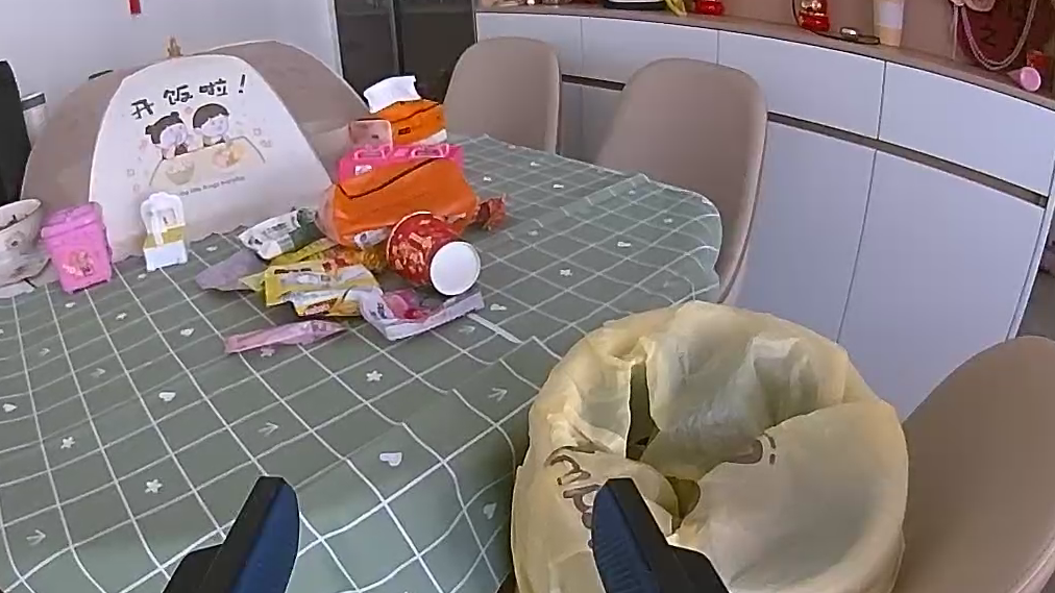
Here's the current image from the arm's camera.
<question>how far away is the tipped red paper cup seen at [433, 250] from the orange packet seen at [401, 198]
[inches]</question>
<answer>4.3</answer>
<question>What's the minimum gripper opening that fits around the tipped red paper cup seen at [433, 250], in inches?</question>
<answer>2.3</answer>
<question>depth from camera for the tipped red paper cup seen at [433, 250]
[inches]</question>
<answer>22.1</answer>
